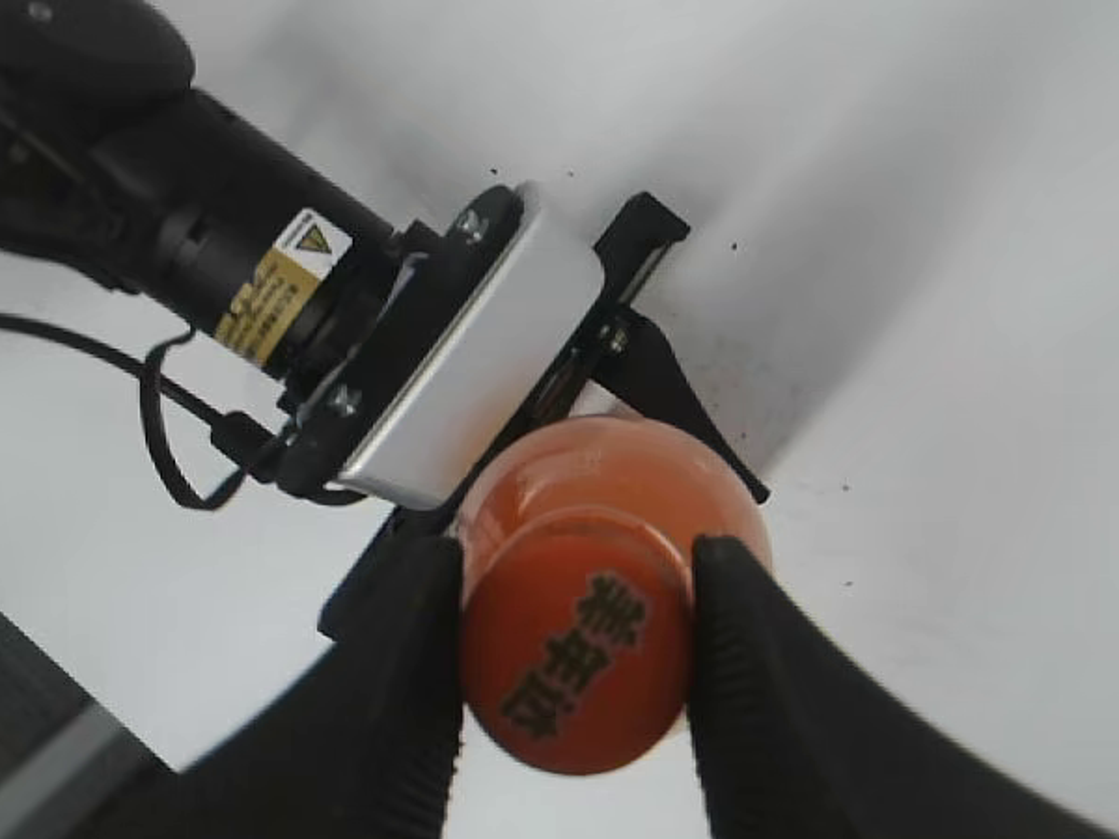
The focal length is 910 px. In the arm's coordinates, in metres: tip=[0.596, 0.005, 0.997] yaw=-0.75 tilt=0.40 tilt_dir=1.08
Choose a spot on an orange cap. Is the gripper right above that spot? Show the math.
Orange cap: at (580, 653)
Where the gripper would land: (581, 606)
Offset right in the picture ≈ 0.001 m
Offset up in the picture ≈ -0.001 m
Picture right, in the arm's axes = (cos(yaw), sin(yaw)) = (cos(-0.75), sin(-0.75)) = (0.732, -0.682)
Picture up, in the arm's axes = (-sin(yaw), cos(yaw)) = (0.682, 0.732)
Move = offset right × picture right + offset up × picture up = 0.001 × (0.732, -0.682) + (-0.001) × (0.682, 0.732) = (0.000, -0.001) m
Goal = tip + move = (0.596, 0.005) + (0.000, -0.001) = (0.596, 0.004) m
Distance to move = √(0.000² + (-0.001)²) = 0.001 m
Lined up (within 0.02 m)? 0.001 < 0.02, so yes
